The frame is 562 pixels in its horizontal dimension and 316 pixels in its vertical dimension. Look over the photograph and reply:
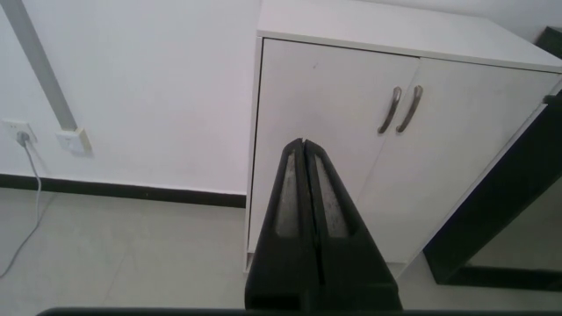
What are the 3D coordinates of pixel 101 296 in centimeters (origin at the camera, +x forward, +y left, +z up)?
(80.2, 50.0, -37.7)

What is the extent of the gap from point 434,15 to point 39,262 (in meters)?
1.224

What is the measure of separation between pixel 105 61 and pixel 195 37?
0.240 meters

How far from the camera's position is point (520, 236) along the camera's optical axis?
759 millimetres

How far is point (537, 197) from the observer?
63.0cm

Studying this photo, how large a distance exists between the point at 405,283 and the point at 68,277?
102.9cm

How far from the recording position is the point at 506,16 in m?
0.650

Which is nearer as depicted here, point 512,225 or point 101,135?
point 512,225

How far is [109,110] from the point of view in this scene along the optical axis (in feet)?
2.634

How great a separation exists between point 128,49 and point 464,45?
0.709 meters

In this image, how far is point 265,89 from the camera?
45.1cm

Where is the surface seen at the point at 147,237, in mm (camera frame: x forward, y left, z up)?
(941, 436, -248)

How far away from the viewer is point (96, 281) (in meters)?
0.829

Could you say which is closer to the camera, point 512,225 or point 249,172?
point 249,172

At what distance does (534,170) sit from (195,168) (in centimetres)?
90.2

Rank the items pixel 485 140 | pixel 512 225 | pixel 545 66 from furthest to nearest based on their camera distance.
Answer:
1. pixel 512 225
2. pixel 485 140
3. pixel 545 66

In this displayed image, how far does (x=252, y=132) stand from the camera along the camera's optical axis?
1.633 feet

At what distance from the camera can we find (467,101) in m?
0.482

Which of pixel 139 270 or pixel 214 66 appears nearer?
pixel 214 66

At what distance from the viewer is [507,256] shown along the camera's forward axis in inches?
32.85

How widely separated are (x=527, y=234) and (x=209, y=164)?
918mm

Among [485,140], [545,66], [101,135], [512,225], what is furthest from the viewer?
[101,135]

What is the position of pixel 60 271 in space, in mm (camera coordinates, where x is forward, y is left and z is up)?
(838, 644, -322)
